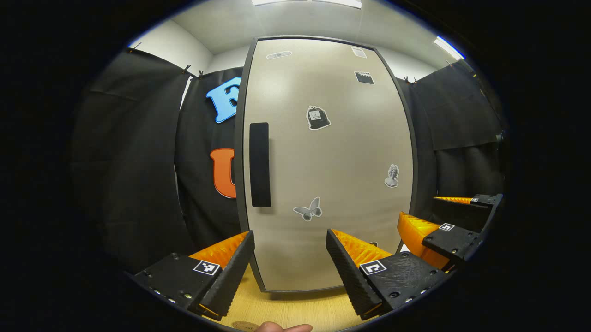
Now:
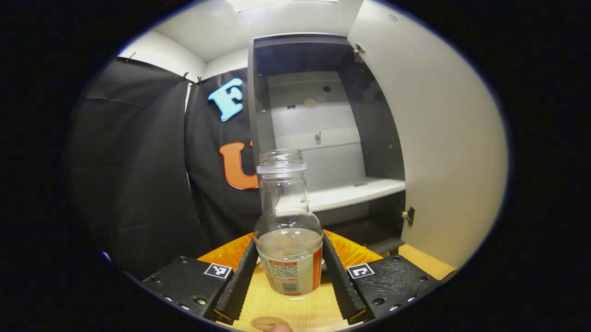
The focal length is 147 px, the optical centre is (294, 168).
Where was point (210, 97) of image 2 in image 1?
[208, 94]
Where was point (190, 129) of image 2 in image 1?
[184, 125]
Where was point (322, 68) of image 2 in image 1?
hidden
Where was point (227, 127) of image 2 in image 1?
[220, 130]
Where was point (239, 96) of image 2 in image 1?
[236, 97]
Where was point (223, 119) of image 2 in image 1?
[218, 120]
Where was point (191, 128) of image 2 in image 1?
[185, 124]
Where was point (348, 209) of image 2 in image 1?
hidden
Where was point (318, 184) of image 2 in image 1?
hidden
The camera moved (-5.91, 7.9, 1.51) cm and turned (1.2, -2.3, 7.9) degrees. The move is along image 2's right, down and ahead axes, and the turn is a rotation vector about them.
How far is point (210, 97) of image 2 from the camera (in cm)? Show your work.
In image 1: (208, 94)
Lens distortion: too large to triangulate
Depth by eye ~ 77.7 cm
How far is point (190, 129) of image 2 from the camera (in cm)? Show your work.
In image 1: (184, 125)
Lens distortion: too large to triangulate
Depth by eye ~ 73.5 cm
